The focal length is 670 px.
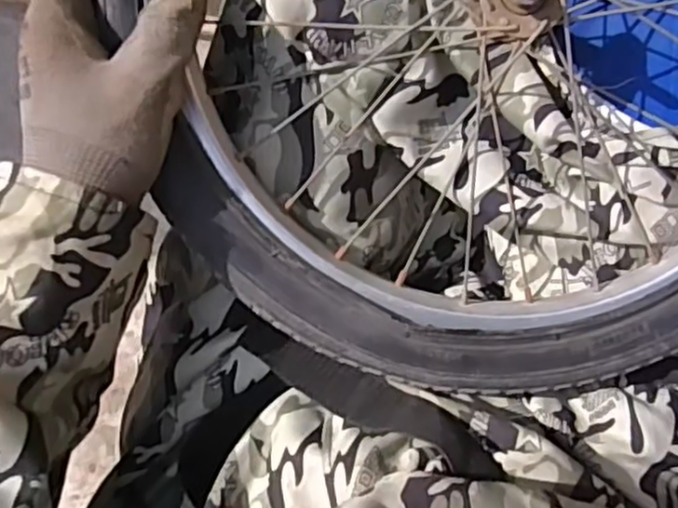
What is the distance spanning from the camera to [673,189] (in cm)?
35.2

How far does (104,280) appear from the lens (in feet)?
1.112

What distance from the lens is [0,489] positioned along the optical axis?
32.6 cm

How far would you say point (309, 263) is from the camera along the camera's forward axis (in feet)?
1.200

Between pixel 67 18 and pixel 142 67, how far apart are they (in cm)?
4.3

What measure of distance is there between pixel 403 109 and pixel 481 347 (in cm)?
13.9

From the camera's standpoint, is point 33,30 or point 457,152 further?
point 457,152

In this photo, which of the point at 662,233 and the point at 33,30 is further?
the point at 662,233

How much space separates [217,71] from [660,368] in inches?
12.50

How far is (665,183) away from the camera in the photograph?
13.72 inches

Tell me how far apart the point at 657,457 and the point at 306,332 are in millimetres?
207

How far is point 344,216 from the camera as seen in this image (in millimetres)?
391

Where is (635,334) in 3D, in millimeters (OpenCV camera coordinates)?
(162, 44, 350)

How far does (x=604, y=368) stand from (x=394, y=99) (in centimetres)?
18.9

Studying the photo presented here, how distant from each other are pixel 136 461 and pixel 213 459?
0.057 m

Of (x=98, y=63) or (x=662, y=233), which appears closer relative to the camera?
(x=98, y=63)

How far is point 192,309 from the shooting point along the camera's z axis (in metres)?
0.424

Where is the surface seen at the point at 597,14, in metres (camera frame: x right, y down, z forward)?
(0.148, -0.138, 0.351)

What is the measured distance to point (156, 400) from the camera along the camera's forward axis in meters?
0.420

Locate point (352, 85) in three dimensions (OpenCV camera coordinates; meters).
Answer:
(0.009, -0.094, 0.364)

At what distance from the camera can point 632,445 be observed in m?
0.370
